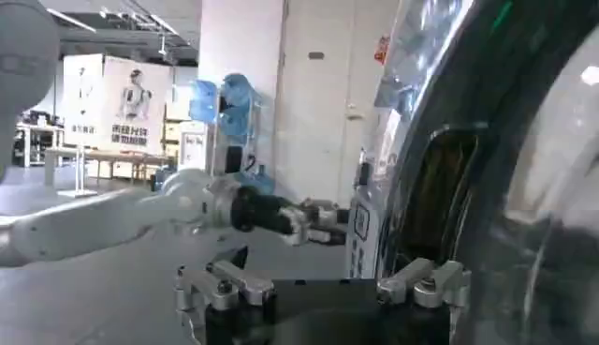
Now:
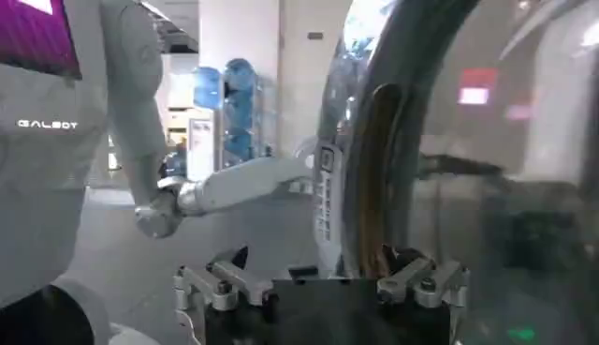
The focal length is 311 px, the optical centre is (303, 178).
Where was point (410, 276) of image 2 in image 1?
on the gripper
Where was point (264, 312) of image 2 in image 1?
on the gripper
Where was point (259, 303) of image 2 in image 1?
on the gripper
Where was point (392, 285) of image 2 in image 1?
on the gripper
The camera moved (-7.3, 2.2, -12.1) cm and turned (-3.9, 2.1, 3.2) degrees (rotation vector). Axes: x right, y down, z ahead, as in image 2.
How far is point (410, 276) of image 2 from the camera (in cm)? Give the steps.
Match in image 1: it moves with the camera, so can't triangulate
Depth by eye: about 13.1 cm
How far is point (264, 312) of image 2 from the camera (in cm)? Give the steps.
Match in image 1: it moves with the camera, so can't triangulate
Depth by eye: about 12.6 cm
